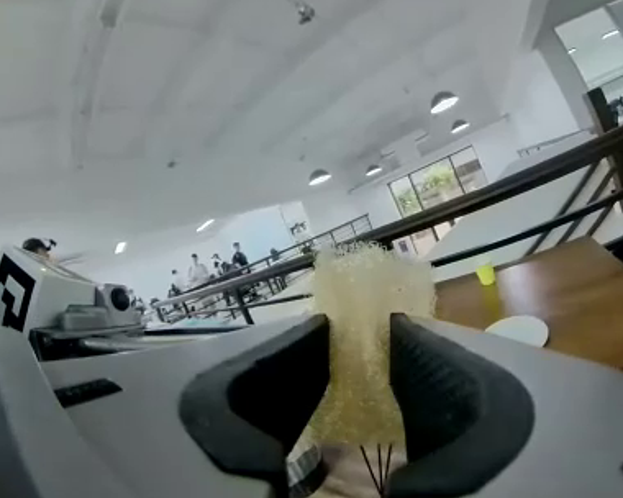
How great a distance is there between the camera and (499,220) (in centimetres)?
198.9

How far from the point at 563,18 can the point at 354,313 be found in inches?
175.41

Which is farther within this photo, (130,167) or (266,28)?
(130,167)

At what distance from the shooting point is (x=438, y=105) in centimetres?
346.2

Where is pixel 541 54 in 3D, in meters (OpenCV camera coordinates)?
(2.966, -2.430, 1.711)

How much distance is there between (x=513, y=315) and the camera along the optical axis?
0.509 m

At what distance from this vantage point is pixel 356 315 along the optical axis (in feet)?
0.377

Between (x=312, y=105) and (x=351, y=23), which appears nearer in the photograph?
(x=351, y=23)

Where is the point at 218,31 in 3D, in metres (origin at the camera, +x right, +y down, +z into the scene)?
(-1.250, -2.492, 2.248)

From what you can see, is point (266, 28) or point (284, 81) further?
point (284, 81)

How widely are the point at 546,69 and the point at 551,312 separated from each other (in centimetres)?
369.4

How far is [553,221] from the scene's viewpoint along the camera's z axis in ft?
2.257

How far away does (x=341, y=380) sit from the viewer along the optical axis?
118mm

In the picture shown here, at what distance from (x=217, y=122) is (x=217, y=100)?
539mm

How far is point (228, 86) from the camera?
3240mm

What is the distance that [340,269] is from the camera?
0.388 feet

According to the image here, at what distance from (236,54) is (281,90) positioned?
43.53 inches

